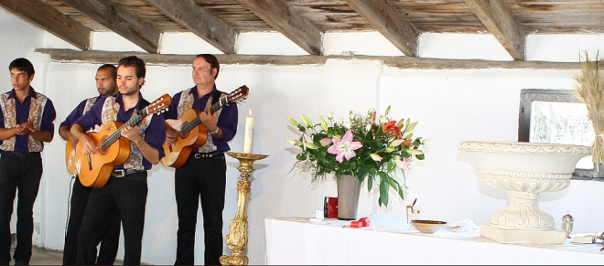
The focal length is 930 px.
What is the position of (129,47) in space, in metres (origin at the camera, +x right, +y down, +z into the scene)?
(-1.30, -0.65, 7.03)

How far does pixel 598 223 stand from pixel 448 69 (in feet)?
4.20

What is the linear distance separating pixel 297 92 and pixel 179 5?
3.23 feet

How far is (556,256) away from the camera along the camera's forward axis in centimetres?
341

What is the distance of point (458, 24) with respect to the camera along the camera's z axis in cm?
561

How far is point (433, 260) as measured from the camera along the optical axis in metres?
3.62

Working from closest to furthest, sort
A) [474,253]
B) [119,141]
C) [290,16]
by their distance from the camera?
[474,253] < [119,141] < [290,16]

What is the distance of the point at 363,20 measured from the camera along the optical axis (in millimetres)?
5852

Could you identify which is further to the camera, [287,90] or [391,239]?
[287,90]

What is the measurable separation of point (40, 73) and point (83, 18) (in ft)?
2.22

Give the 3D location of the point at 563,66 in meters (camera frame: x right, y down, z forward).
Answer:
(1.50, -0.38, 5.34)

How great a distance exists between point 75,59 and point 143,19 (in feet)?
2.79

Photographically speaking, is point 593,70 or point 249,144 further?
point 593,70

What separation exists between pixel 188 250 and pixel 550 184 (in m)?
2.70

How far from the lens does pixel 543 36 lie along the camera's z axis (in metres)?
5.50

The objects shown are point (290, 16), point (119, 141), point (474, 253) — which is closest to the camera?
point (474, 253)

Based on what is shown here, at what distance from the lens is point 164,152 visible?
17.5ft

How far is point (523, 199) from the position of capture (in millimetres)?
3719

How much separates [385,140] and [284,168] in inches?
89.1

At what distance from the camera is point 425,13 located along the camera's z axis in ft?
18.2

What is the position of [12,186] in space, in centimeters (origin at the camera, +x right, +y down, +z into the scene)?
(-183, 34, 588)

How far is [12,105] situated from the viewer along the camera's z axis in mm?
5895

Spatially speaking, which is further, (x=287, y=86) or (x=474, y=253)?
(x=287, y=86)
